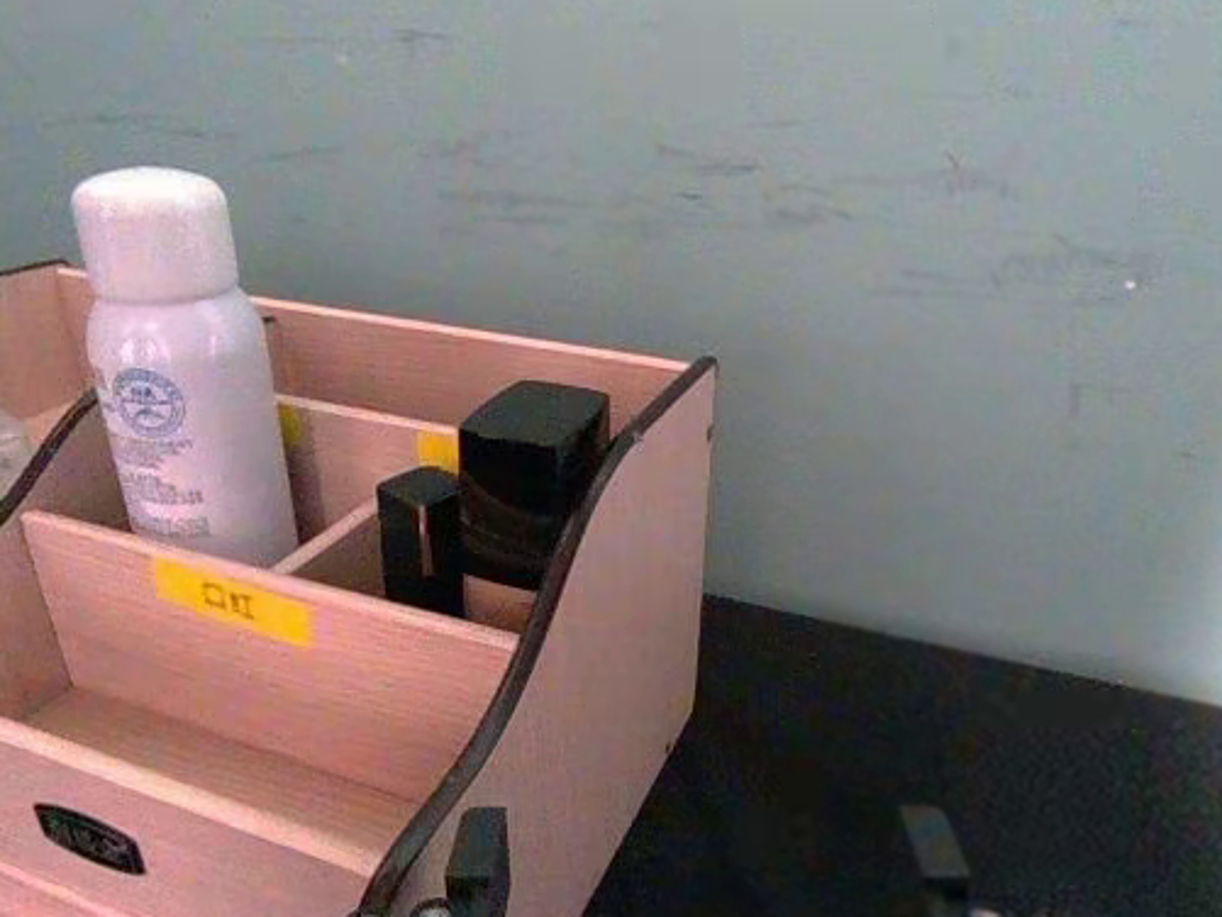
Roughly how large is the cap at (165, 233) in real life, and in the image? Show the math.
Real size ≈ 3.5 cm
Edge pixels: (82, 247), (228, 223)
Size in pixels = √((228 - 82)² + (247 - 223)²) = 148 px
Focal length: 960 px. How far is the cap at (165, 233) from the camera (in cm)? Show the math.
Depth = focal length × real size / size in pixels = 960 × 3.5 / 148 = 22.7 cm
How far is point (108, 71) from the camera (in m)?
0.434
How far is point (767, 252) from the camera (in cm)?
37.1
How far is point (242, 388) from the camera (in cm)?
25.6
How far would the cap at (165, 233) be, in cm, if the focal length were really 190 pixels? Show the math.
Depth = focal length × real size / size in pixels = 190 × 3.5 / 148 = 4.5 cm
